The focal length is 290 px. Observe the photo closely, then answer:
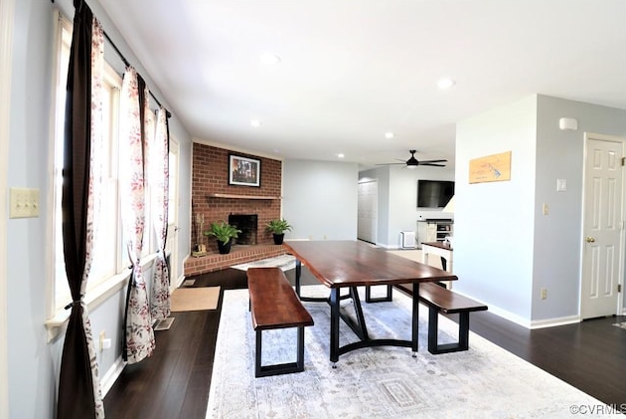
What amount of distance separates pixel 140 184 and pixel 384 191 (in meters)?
6.97

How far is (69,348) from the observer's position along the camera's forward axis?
1309 mm

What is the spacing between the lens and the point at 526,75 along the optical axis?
2.38 metres

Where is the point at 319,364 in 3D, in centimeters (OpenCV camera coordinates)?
(5, 113, 215)

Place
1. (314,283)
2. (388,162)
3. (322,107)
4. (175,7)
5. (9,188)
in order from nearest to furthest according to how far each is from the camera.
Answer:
(9,188) < (175,7) < (322,107) < (314,283) < (388,162)

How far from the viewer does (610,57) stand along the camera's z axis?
6.80 feet

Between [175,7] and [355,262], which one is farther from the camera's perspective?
[355,262]

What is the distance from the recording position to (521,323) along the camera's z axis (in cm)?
295

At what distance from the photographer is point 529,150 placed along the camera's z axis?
9.48 ft

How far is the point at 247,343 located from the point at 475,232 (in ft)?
9.25

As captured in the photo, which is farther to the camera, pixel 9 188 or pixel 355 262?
pixel 355 262

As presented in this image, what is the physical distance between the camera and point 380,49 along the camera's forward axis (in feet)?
6.65

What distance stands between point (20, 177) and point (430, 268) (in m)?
2.51

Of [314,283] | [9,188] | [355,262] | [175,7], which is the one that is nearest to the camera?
[9,188]

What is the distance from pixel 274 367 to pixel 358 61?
2.30m

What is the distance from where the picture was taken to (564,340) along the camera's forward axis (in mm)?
2616

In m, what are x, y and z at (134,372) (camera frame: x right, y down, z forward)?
(-1.22, 1.12, 2.02)

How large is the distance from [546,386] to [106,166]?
10.6 feet

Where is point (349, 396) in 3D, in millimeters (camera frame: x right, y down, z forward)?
(221, 1140, 1800)

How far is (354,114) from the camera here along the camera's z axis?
11.7ft

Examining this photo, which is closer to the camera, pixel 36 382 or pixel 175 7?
pixel 36 382

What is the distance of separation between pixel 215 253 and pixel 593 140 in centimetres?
543

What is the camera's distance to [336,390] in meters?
1.86
